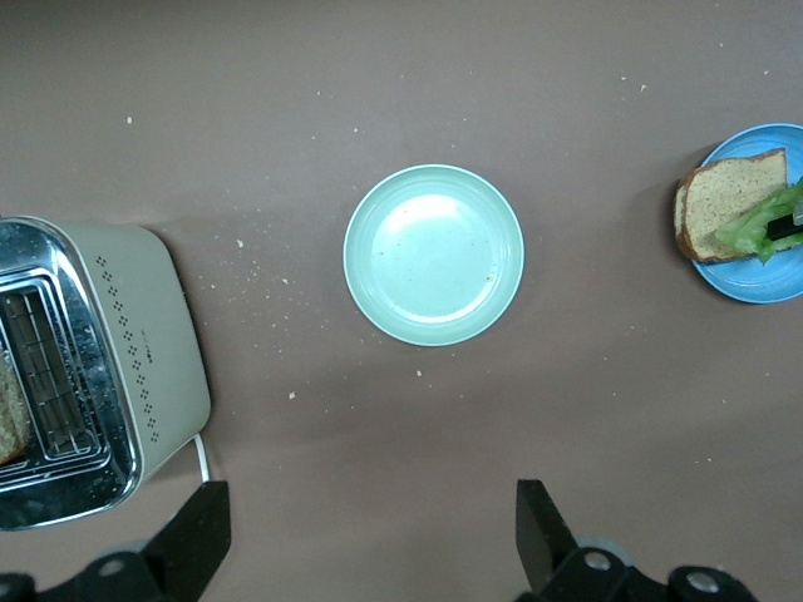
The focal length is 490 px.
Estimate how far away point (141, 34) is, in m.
0.523
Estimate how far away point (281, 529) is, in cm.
59.6
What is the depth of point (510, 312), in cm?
57.2
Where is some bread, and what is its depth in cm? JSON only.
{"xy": [720, 191], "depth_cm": 51.8}
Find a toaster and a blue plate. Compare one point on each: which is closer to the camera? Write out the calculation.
Toaster: at (98, 341), depth ≈ 38.1 cm
Blue plate: at (433, 250), depth ≈ 55.5 cm
Compare the depths: 38.1 < 55.5
Closer to the camera: toaster
